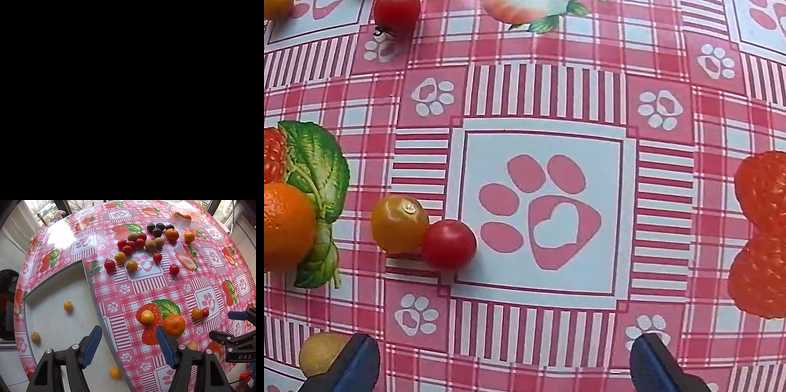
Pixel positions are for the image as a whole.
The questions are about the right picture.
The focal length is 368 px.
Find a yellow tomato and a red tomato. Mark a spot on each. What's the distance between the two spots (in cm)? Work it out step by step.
Yellow tomato: pixel (399, 225), depth: about 13.4 cm
Red tomato: pixel (448, 244), depth: about 13.4 cm
Offset in the image plane: about 2.0 cm
Depth offset = 13.4 - 13.4 = 0.0 cm
Distance = sqrt(offset in the image plane^2 + depth offset^2) = sqrt(2.0^2 + 0.0^2) = 2.0 cm
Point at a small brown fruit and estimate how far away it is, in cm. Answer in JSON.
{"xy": [321, 354], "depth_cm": 13.7}
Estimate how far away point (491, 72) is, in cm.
14.7
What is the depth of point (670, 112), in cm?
13.9
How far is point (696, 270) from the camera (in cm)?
13.9
